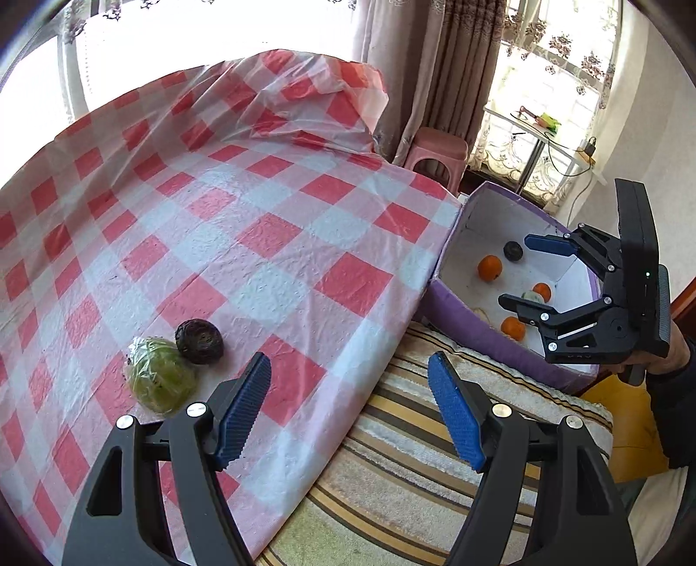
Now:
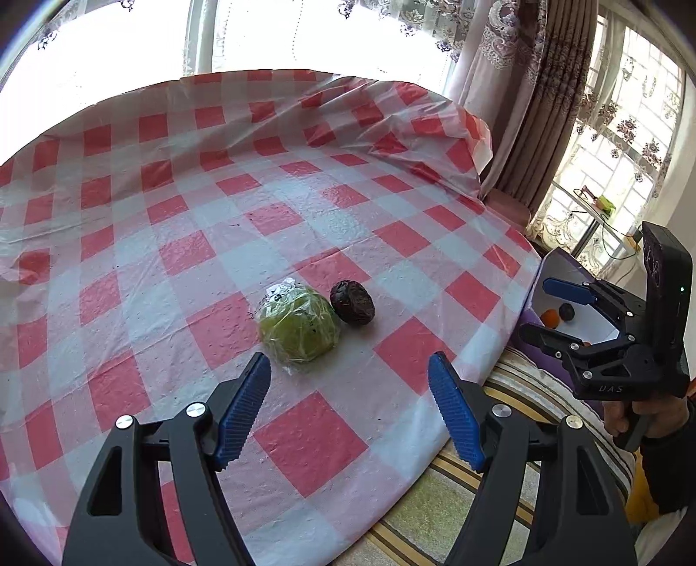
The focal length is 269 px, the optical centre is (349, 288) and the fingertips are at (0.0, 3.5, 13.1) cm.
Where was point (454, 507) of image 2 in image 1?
[324, 539]
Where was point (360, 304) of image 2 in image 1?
[203, 343]
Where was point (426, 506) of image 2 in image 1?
[300, 536]
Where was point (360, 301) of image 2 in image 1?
[203, 340]
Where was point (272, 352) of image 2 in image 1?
[142, 408]
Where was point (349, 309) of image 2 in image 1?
[190, 354]
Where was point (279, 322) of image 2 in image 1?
[134, 384]
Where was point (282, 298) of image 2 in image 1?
[131, 361]
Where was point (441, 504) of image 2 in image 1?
[312, 535]
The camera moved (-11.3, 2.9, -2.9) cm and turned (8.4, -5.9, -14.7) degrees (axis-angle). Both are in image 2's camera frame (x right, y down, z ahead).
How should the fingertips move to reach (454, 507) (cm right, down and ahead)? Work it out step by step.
Match in image 1: (324, 539)
Lens distortion: too large to triangulate
Depth: about 12.0 cm
Right of the camera: about 6.8 cm
Down from the camera: about 14.1 cm
From the fingertips = (right, down, depth) - fingertips = (6.8, 14.1, 12.0) - (0.0, 3.5, 13.1) = (6.8, 10.6, -1.1) cm
Between the fingers? no
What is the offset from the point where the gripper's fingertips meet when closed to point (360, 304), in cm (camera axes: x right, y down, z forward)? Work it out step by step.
Match in image 1: (203, 343)
Lens distortion: too large to triangulate
Depth: about 21.2 cm
Right of the camera = (x - centre x) * depth / focal length = (360 - 349) * 21.2 / 269 = 0.9 cm
Down from the camera = (y - centre y) * depth / focal length = (304 - 288) * 21.2 / 269 = 1.3 cm
From the fingertips = (right, down, depth) - fingertips = (0.9, 1.3, 21.2) - (0.0, 3.5, 13.1) = (0.9, -2.2, 8.1) cm
Between the fingers? no
